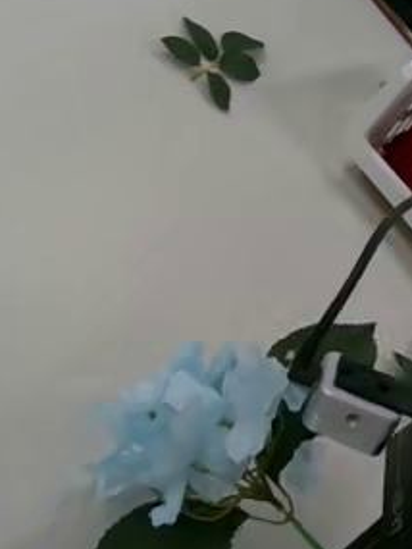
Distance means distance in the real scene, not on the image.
distance pixel x=322, y=224 and pixel x=337, y=224
Around 2.1 centimetres.
How much distance separates the camera from pixel x=137, y=249?
Around 58.0 centimetres.
How much distance separates the camera from pixel x=264, y=122?
Around 76.8 centimetres.
Which of the two, pixel x=6, y=228 or pixel x=322, y=224, is further from the camera?
Pixel x=322, y=224.
What's the depth of pixel x=305, y=235 in this frame?
Around 69.3 centimetres.
Give me the range from the camera to pixel x=47, y=338.
Around 49.5 centimetres.
